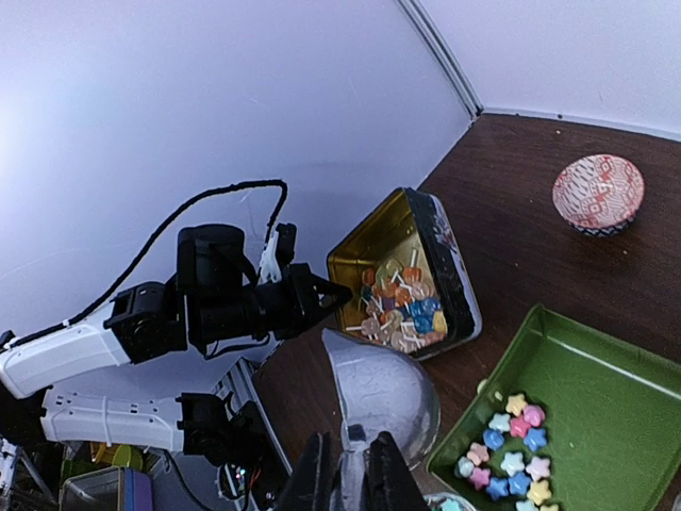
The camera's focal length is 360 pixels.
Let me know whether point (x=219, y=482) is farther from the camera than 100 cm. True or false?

false

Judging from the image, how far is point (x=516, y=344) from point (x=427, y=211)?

Approximately 16.2 cm.

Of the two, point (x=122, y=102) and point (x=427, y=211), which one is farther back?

Point (x=122, y=102) is the more distant one.

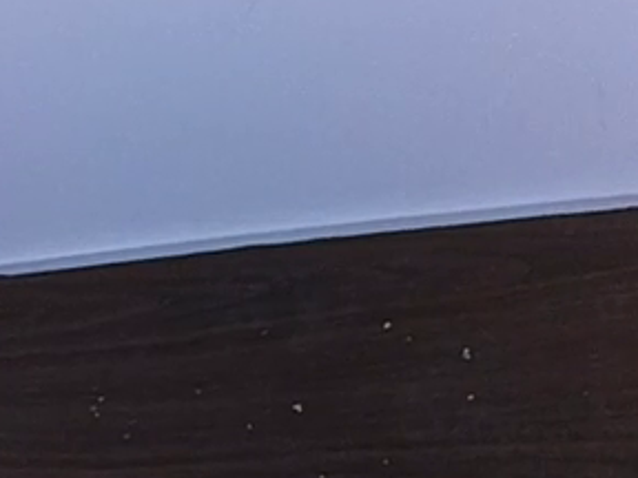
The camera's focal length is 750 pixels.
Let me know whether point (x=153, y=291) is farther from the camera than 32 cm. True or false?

true

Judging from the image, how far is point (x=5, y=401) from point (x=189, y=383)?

Approximately 13.9 cm.

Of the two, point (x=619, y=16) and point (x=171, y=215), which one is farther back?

Point (x=171, y=215) is the more distant one.

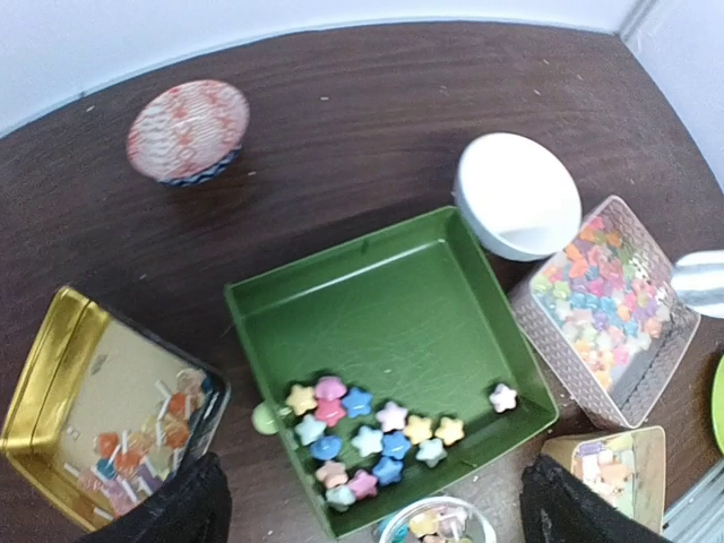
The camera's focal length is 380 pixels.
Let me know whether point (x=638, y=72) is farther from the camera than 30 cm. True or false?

true

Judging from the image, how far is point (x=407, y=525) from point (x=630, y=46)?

Approximately 90.0 cm.

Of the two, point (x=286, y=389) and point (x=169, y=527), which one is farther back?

Point (x=286, y=389) is the more distant one.

